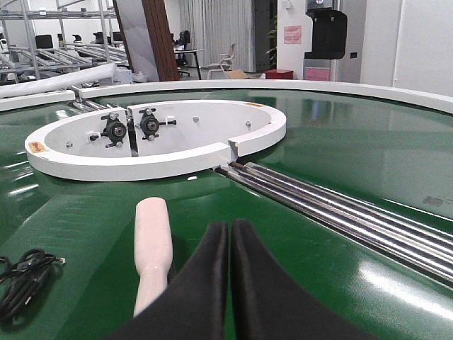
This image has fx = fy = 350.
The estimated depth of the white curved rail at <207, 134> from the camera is 117.1 cm.
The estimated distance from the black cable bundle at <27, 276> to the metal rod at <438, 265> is 44.4 cm.
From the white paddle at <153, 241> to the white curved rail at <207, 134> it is 83.0 cm.
